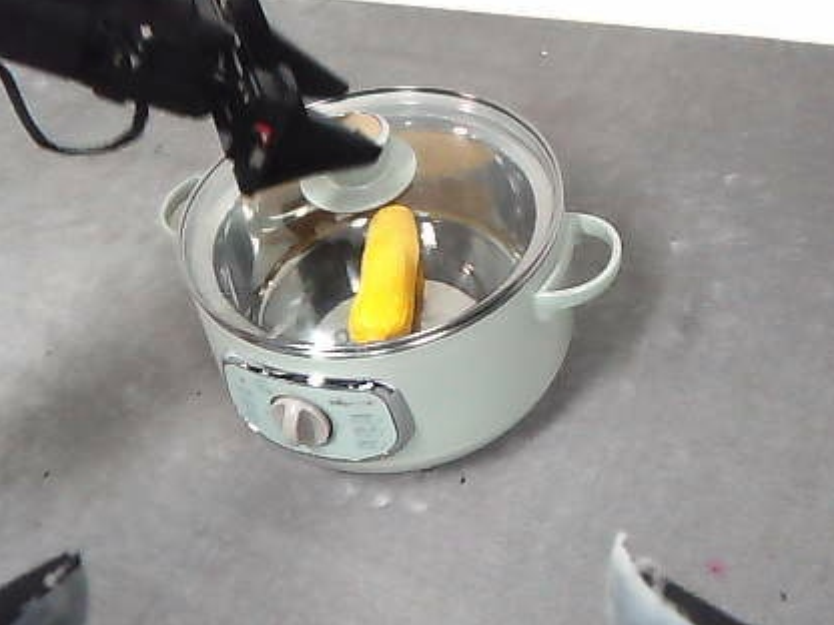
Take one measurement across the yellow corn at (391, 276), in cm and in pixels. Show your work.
True span ≈ 4.4 cm
Endpoints: (361, 270), (422, 283)
Span in the image = √((422 - 361)² + (283 - 270)²) = 62 px
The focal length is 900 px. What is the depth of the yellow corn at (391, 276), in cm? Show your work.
Depth = focal length × true span / span in the image = 900 × 4.4 / 62 = 63.9 cm
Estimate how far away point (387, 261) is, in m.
0.602
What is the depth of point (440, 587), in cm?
54.3
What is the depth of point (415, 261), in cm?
61.6
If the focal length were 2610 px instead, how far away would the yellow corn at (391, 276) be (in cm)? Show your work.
Depth = focal length × true span / span in the image = 2610 × 4.4 / 62 = 185.2 cm
